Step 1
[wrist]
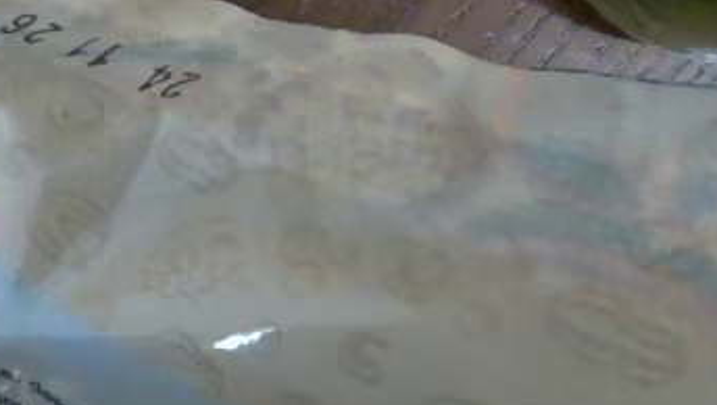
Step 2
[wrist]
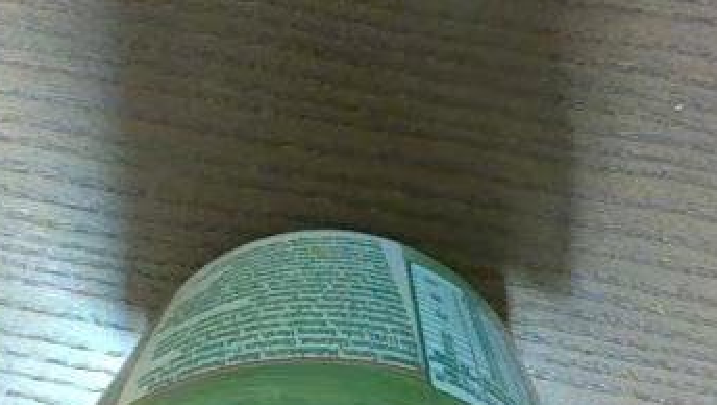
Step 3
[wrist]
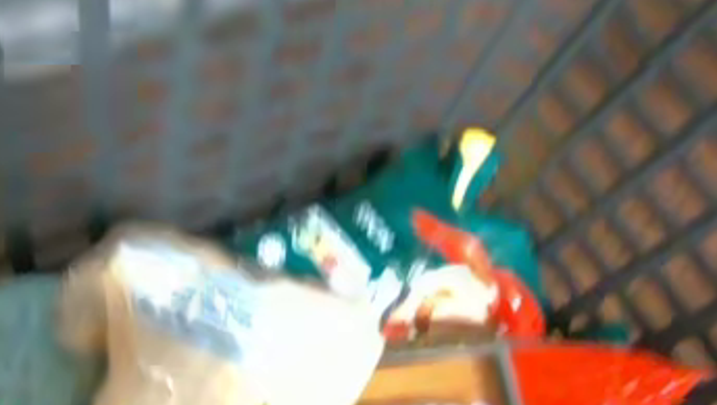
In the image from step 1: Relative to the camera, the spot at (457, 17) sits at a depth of 10.8 centimetres.
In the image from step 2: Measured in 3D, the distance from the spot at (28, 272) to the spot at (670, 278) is 12.0 centimetres.
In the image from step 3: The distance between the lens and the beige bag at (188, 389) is 21.6 centimetres.
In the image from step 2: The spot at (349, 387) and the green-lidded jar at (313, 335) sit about 1.2 centimetres from each other.
